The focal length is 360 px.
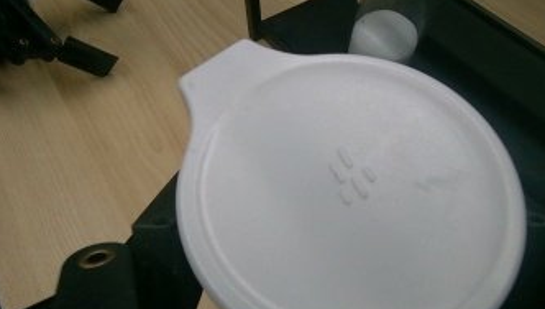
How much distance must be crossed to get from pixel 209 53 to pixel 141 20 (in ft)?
0.280

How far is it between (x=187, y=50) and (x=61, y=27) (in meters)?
0.131

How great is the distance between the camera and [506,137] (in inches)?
10.32

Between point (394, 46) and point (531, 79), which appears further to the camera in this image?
point (531, 79)

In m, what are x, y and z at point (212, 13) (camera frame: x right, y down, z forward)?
(-0.060, -0.142, 0.366)

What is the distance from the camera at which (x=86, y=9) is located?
37.4cm

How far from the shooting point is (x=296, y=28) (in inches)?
13.06

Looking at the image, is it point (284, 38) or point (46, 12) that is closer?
point (284, 38)

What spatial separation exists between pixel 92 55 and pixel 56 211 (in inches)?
4.98

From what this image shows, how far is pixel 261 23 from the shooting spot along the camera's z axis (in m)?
0.329

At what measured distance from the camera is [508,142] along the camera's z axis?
26.0cm

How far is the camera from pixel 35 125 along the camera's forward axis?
0.295 m

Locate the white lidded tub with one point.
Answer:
[348, 206]

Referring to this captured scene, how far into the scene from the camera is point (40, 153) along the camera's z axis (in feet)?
0.919

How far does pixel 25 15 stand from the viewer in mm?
273

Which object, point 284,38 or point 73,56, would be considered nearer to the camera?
point 73,56

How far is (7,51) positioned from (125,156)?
0.110 metres

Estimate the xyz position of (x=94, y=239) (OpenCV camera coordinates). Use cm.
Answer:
(-11.8, 5.6, 24.3)
